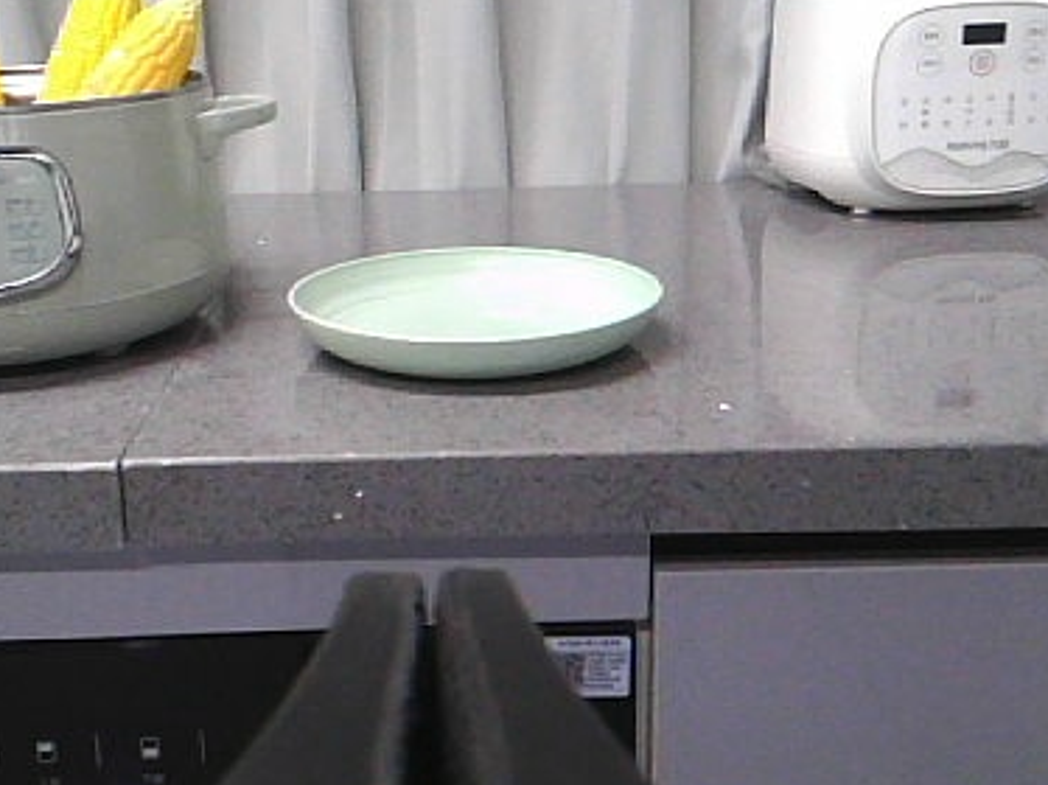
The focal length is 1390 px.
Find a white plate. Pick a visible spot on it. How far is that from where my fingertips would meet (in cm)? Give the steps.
Where the fingertips would meet: at (432, 673), depth ≈ 12.0 cm
White plate: at (427, 312), depth ≈ 77.1 cm
Forward = object depth - fingertip depth = 77.1 - 12.0 = 65.1 cm
Right of the fingertips ≈ -0.3 cm
Down from the fingertips ≈ -3.8 cm
Total distance = √(forward² + right² + down²) = √(65.1² + (-0.3)² + (-3.8)²) = 65.2 cm
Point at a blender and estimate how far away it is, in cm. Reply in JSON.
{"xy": [926, 68], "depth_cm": 96.5}
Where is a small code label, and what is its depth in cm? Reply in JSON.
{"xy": [595, 663], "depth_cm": 62.7}
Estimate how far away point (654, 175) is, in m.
1.203
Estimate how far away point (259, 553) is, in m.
0.606
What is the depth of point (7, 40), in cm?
116.0
